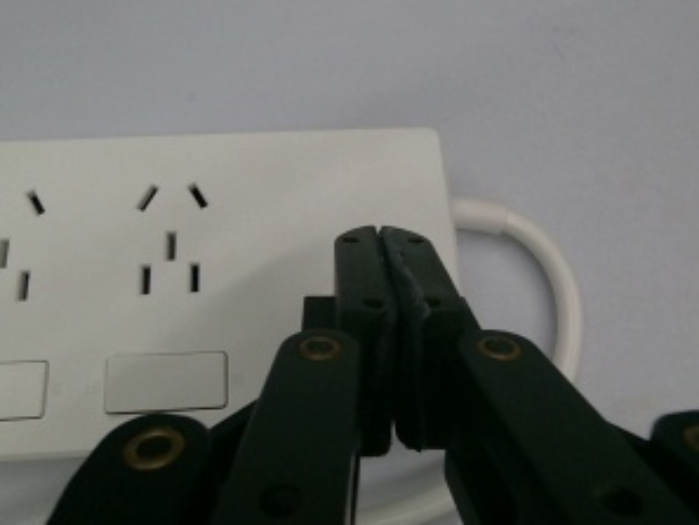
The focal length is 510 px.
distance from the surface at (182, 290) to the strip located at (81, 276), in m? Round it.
Roughly 0.03 m.
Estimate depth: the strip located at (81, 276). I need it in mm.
Its depth is about 132 mm.
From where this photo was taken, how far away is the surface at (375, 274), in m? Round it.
It's 0.09 m away.
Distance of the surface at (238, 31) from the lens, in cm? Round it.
Approximately 18 cm.
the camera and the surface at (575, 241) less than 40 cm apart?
yes
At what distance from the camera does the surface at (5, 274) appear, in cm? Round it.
I'd say 13 cm.
